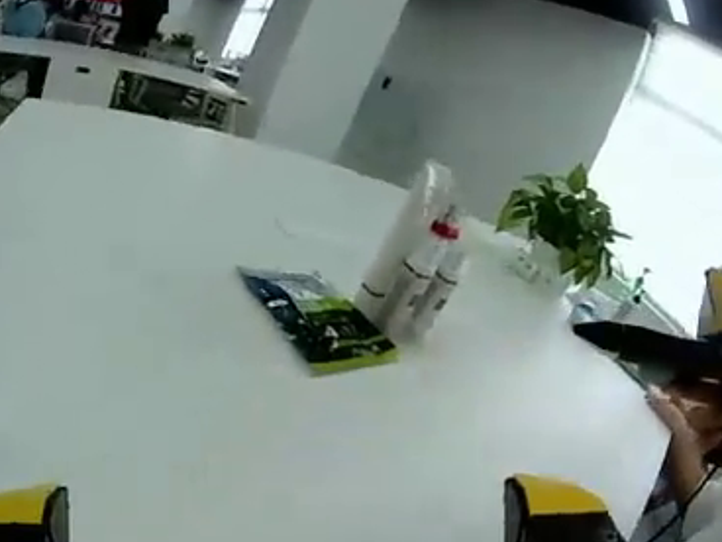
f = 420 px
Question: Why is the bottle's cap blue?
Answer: It isn't blue; it's red.

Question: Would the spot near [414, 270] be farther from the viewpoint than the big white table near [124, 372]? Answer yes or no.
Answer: yes

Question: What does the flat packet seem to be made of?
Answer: It seems to be made of thin, flexible plastic film.

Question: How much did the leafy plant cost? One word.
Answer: Unknown

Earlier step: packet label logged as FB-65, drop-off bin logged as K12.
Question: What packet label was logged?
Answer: FB-65

